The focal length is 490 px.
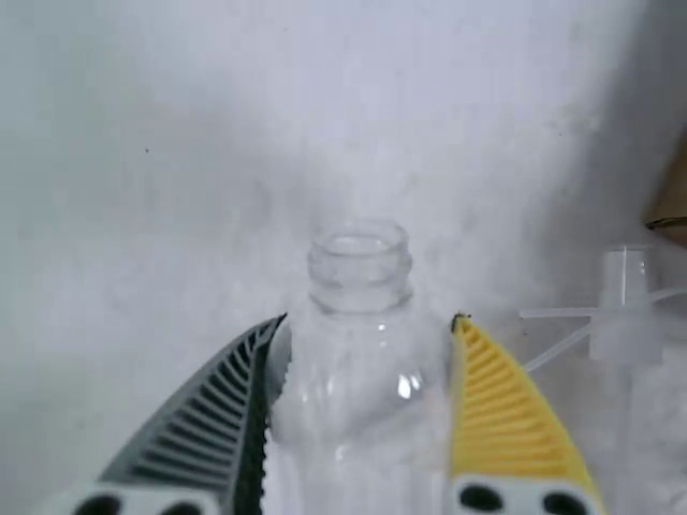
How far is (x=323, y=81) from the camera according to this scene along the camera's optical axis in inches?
6.12

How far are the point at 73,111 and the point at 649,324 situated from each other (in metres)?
0.20

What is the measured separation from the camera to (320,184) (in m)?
0.16

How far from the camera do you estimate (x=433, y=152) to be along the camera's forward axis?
0.16 metres

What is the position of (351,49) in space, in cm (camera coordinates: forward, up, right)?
(15.5, 6.5, 0.5)

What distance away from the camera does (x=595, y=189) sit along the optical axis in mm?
168

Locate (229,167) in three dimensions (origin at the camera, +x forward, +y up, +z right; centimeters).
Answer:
(15.8, 2.8, -3.4)

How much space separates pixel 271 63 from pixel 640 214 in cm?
13.5

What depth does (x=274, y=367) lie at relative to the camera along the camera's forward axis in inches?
4.56

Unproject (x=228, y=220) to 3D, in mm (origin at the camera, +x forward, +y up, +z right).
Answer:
(161, 11, -35)

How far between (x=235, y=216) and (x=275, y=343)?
57 mm

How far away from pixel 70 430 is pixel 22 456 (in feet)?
0.07

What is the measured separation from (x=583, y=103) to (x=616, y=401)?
0.10 m

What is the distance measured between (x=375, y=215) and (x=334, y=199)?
0.01 meters

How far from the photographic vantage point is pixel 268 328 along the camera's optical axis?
0.402ft

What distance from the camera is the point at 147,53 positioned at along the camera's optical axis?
5.97 inches

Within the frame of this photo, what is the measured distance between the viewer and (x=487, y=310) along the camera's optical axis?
0.563 feet

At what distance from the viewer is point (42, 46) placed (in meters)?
0.15
